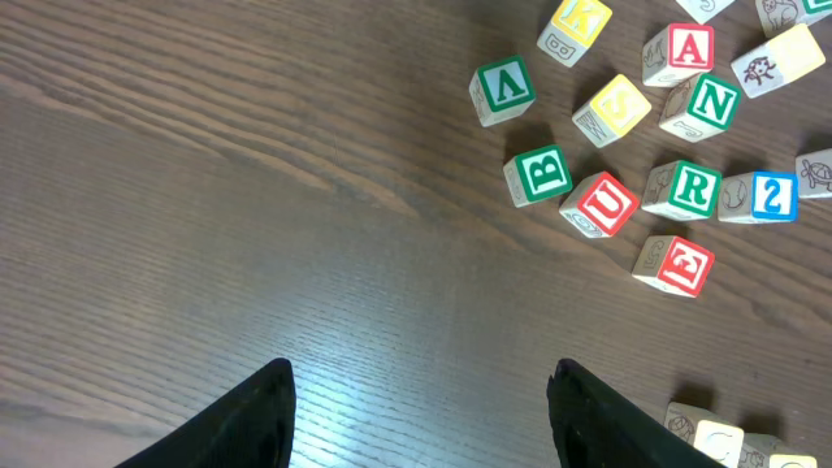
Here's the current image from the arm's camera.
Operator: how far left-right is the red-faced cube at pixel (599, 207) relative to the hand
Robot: From here, 0.111 metres right.
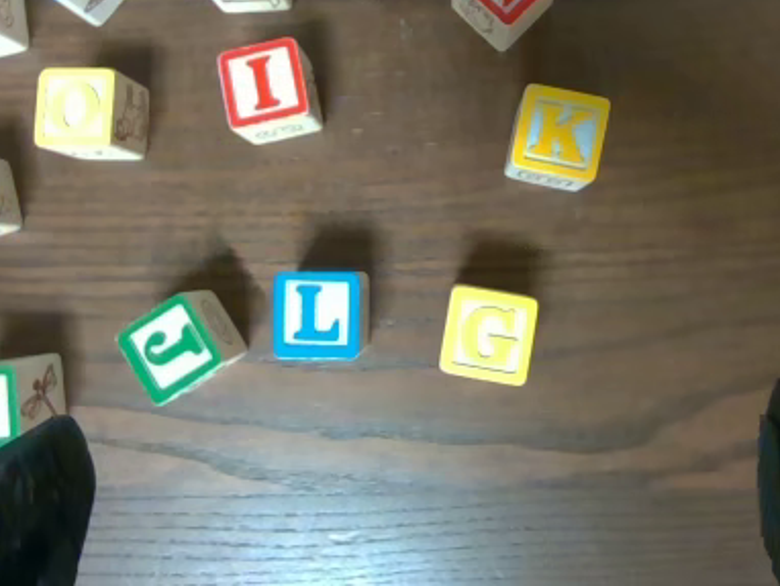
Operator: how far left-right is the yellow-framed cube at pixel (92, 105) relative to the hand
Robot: From here, 0.117 metres left.
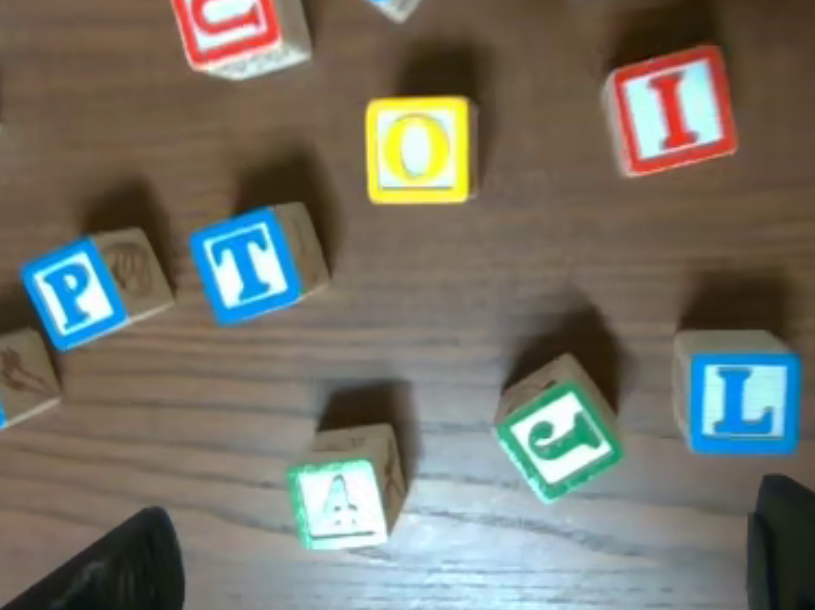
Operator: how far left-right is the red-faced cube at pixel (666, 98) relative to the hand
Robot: From here, 0.059 metres right.
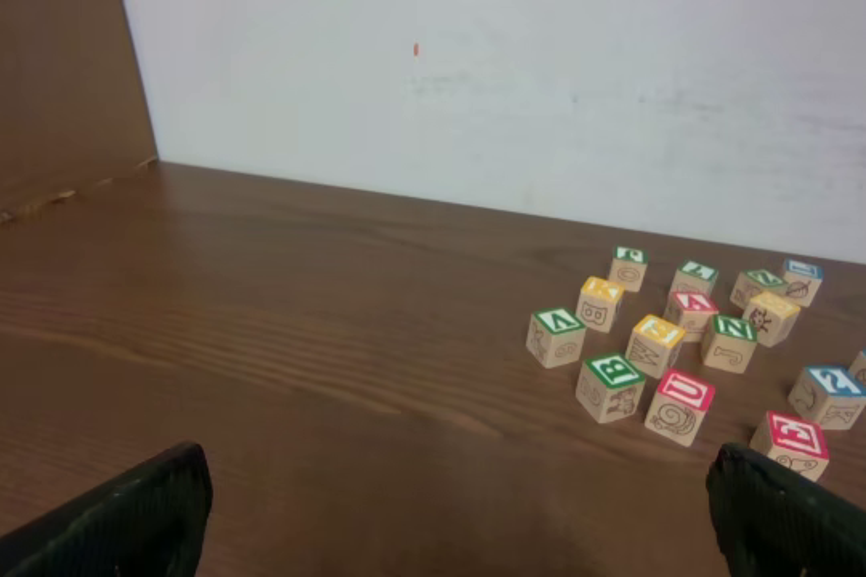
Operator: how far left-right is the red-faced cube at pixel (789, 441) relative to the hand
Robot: From here, 0.189 metres right.
